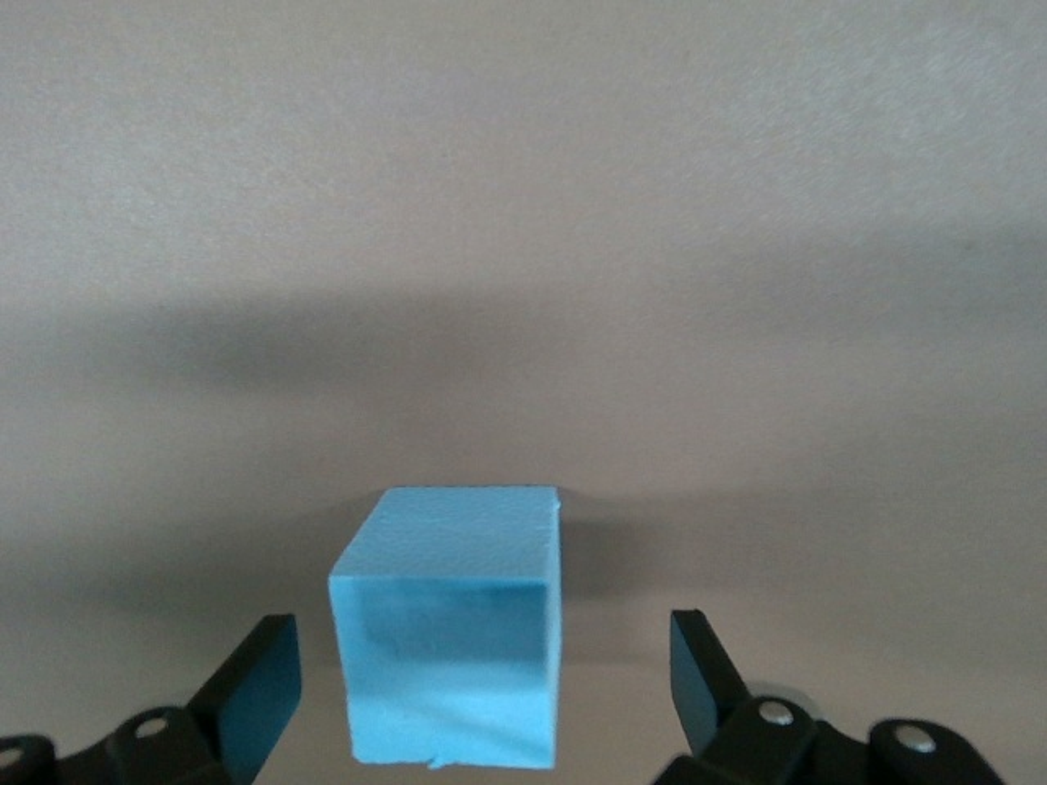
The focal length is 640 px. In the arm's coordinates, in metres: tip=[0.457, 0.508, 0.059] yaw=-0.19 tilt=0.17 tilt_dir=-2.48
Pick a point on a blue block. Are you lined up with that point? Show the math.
Blue block: at (452, 645)
Spot straight below the gripper: (486, 625)
Gap right in the image: about -0.008 m
Gap up in the image: about -0.002 m
Image right, in the arm's axes = (cos(yaw), sin(yaw)) = (cos(-0.19), sin(-0.19)) = (0.982, -0.189)
Image up, in the arm's axes = (-sin(yaw), cos(yaw)) = (0.189, 0.982)
Move = gap right * image right + gap up * image up = -0.008 * (0.982, -0.189) + (-0.002) * (0.189, 0.982) = (-0.008, 0.000) m
New position = tip + move = (0.457, 0.508) + (-0.008, 0.000) = (0.449, 0.508) m
Distance to move = sqrt((-0.008)^2 + 0.000^2) = 0.008 m
Lined up (within 0.02 m)? 0.008 < 0.02, so yes
